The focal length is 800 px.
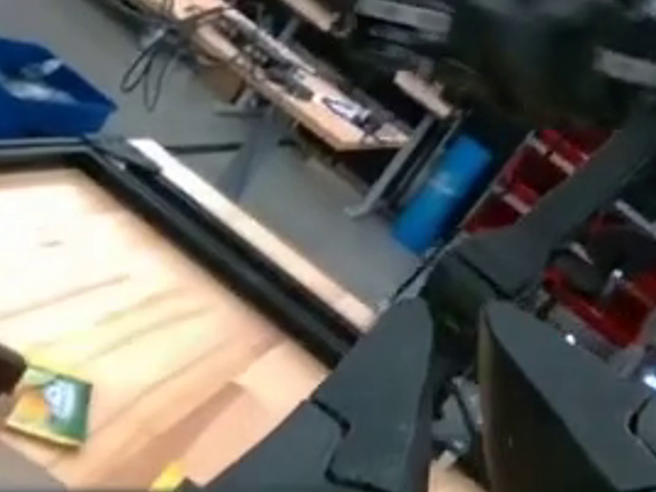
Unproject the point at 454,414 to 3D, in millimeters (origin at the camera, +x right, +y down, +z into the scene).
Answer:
(109, 144, 680)

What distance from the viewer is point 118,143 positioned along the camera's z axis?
30.80 inches

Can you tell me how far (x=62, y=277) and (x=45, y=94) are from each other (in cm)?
240.4

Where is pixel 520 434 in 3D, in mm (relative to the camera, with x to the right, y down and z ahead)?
(20, 19, 81)

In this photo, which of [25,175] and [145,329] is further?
[25,175]

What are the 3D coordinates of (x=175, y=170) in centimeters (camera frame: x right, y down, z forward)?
(-15.6, -7.9, 83.0)

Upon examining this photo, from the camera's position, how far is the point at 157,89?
3.80 metres

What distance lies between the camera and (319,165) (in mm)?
4478

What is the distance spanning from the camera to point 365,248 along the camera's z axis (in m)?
3.90

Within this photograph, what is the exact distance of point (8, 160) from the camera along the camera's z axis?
64.0cm

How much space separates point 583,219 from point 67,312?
1.350 feet

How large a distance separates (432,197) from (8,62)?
2102 mm

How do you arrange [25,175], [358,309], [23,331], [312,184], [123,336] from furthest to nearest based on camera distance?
1. [312,184]
2. [358,309]
3. [25,175]
4. [123,336]
5. [23,331]

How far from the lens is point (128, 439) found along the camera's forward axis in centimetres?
46.4

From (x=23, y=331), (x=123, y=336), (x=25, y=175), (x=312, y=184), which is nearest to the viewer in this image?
(x=23, y=331)

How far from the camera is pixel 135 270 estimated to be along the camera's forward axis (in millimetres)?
635

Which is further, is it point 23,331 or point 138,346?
point 138,346

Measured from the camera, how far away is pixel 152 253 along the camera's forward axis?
676mm

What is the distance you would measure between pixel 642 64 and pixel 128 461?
1.114 ft

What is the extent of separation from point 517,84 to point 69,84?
2.90 metres

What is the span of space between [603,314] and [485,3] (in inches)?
157.41

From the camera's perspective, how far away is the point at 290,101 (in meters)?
2.03

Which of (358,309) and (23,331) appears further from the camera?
(358,309)
